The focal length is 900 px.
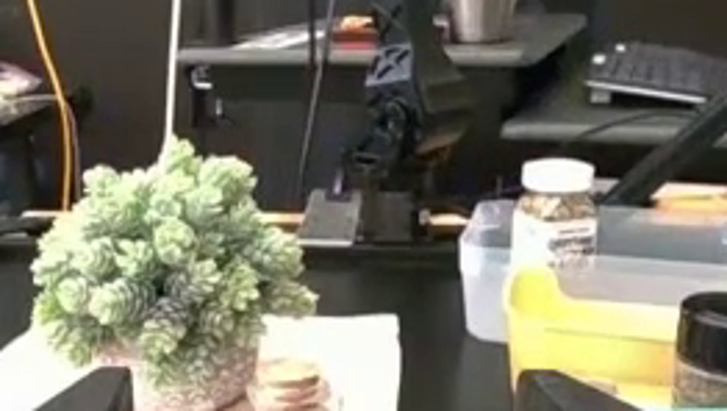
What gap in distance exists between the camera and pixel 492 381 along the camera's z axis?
0.558m

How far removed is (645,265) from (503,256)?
0.085m

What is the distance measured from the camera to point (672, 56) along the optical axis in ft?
4.578

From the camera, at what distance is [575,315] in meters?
0.547

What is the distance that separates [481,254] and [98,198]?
262 mm

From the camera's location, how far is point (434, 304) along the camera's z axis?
0.682 meters

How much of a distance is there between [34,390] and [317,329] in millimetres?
201

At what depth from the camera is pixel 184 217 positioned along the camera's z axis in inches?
17.49

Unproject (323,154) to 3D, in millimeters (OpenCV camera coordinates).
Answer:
(-56, -65, 1166)

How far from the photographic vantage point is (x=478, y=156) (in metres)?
1.091

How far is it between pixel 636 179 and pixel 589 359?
0.939ft

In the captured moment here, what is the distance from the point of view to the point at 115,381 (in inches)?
3.79

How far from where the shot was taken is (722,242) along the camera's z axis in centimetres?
65.5

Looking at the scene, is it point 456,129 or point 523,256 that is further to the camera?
point 456,129

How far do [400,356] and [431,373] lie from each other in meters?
0.029

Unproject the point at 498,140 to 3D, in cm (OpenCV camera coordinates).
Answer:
(14.9, -7.4, 108.3)

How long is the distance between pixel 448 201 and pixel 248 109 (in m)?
0.421

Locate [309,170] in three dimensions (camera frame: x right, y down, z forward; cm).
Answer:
(-7.5, -4.4, 117.8)

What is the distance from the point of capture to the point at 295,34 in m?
1.364
